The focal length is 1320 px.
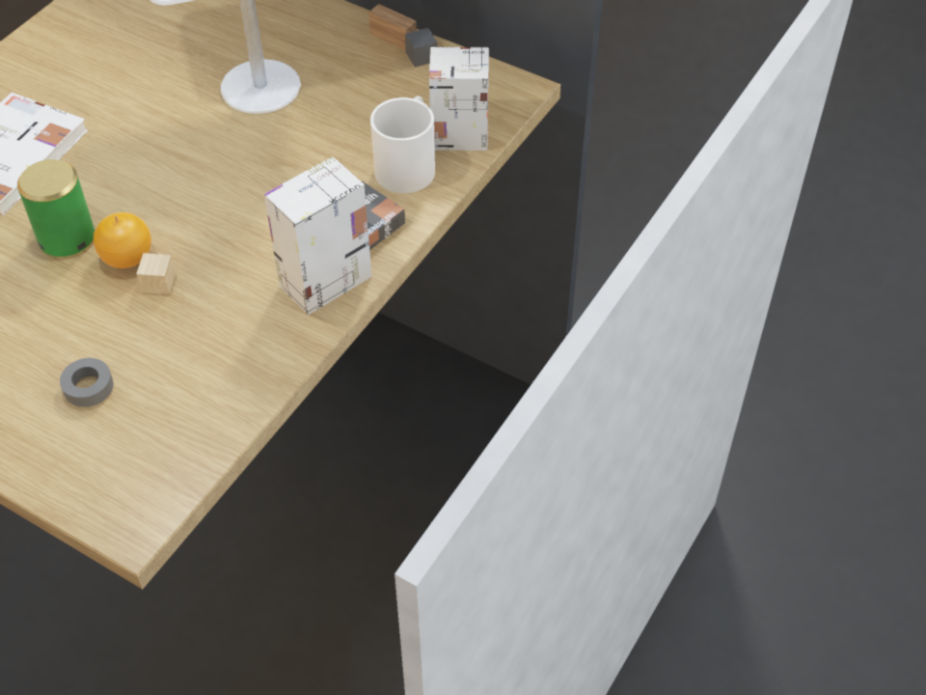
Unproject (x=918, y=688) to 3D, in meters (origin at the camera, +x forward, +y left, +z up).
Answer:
(2.235, -0.770, -0.576)

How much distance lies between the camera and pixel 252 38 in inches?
72.10

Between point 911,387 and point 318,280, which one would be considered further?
point 911,387

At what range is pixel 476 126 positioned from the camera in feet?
5.89

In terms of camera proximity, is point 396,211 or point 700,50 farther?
point 700,50

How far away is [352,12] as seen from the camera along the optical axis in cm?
202.4

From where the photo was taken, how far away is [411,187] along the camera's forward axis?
1773 mm

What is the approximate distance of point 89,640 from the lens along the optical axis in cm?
229.4

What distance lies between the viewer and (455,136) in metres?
1.81

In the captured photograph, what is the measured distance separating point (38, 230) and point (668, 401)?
81.8cm

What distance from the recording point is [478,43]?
2063 mm

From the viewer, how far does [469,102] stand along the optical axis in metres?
1.76

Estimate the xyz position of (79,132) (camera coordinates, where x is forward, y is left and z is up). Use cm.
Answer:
(184.6, 53.5, 29.9)

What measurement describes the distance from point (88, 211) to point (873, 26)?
7.646 ft

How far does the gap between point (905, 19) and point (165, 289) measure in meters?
2.39

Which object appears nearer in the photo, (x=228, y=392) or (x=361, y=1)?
(x=228, y=392)

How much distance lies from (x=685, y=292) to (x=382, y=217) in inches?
17.93
